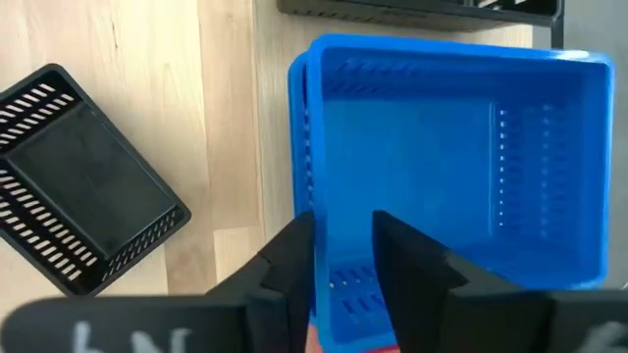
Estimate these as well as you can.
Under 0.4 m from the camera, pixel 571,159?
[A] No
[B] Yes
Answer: [B] Yes
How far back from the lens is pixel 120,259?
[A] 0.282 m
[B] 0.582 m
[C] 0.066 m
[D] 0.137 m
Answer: [A] 0.282 m
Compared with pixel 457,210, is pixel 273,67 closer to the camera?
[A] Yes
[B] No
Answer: [B] No
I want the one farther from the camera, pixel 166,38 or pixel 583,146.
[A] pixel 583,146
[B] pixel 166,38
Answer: [B] pixel 166,38
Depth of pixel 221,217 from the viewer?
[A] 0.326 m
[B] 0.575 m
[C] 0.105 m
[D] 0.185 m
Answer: [A] 0.326 m
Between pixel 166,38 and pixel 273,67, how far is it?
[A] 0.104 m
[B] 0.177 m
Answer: [A] 0.104 m
